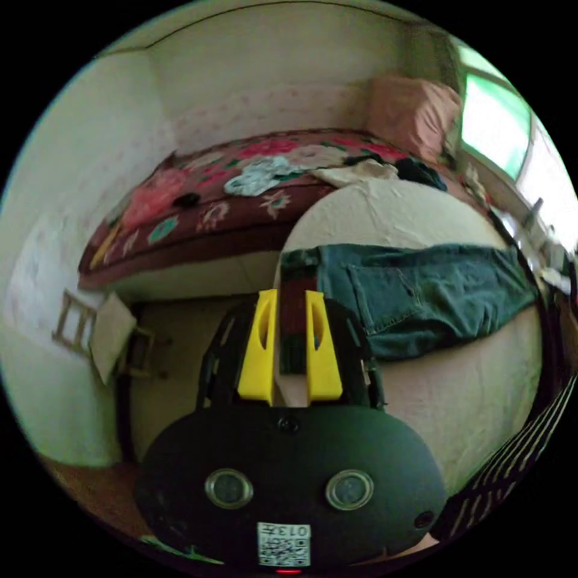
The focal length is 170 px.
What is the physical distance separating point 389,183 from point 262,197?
63.1cm

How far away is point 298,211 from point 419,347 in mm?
653

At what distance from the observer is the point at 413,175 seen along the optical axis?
2.271 feet

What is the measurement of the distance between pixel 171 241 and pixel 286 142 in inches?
65.21

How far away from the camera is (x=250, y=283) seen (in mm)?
1112

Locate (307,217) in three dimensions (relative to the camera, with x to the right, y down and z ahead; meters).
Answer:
(0.054, -0.259, 0.532)

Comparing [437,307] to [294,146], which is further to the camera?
[294,146]

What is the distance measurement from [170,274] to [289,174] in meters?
0.971

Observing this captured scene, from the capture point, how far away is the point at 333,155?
1073 mm

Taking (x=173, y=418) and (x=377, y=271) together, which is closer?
(x=377, y=271)

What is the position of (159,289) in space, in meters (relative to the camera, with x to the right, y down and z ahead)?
(-1.061, -0.046, 1.122)

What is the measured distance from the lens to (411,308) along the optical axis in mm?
316

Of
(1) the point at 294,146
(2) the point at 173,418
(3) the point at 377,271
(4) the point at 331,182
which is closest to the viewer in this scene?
(3) the point at 377,271

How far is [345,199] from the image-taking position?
57.3 centimetres

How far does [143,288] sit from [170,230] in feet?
2.386

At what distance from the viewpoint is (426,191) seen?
0.598 m

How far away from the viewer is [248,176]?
0.846 meters

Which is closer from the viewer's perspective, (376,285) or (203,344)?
(376,285)

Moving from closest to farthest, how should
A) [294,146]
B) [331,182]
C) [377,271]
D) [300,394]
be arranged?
[300,394] < [377,271] < [331,182] < [294,146]

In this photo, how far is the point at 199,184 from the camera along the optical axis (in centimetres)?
102.5

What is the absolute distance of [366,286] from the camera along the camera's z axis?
0.355m

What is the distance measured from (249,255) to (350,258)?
585 millimetres

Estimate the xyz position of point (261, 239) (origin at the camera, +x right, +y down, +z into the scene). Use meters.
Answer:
(-0.138, -0.252, 0.743)
